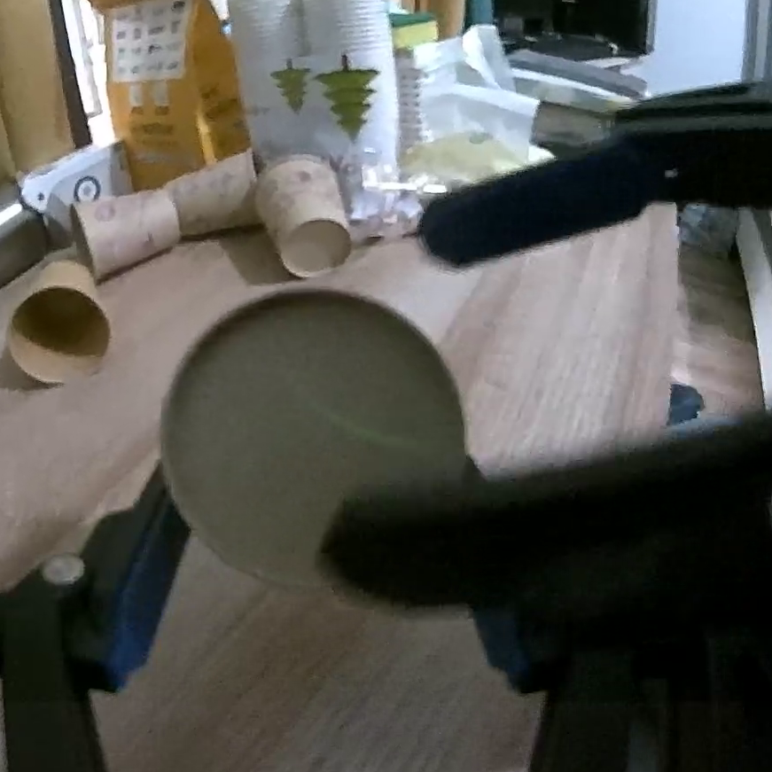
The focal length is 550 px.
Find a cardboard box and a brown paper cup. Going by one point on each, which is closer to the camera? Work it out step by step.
Cardboard box: pixel (172, 76), depth ≈ 45.4 cm
Brown paper cup: pixel (300, 197), depth ≈ 39.1 cm
Compare the depths: 39.1 < 45.4
Closer to the camera: brown paper cup
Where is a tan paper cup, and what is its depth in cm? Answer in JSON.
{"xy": [122, 232], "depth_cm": 42.0}
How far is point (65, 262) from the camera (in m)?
0.373
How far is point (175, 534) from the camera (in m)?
0.096
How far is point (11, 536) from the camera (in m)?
0.238
